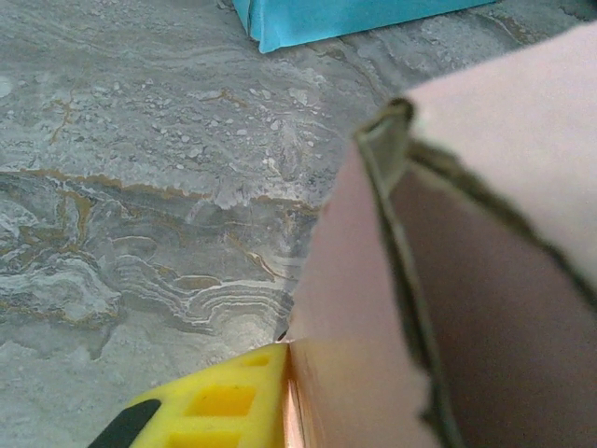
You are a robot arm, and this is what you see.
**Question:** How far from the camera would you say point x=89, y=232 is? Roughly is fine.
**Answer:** about 0.14 meters

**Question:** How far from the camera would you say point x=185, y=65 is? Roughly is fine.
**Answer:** about 0.17 meters

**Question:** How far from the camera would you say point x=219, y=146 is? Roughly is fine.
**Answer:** about 0.16 meters

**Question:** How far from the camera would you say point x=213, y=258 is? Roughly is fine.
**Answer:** about 0.15 meters

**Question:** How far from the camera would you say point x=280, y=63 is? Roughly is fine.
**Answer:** about 0.18 meters

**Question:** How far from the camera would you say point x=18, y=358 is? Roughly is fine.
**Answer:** about 0.12 meters

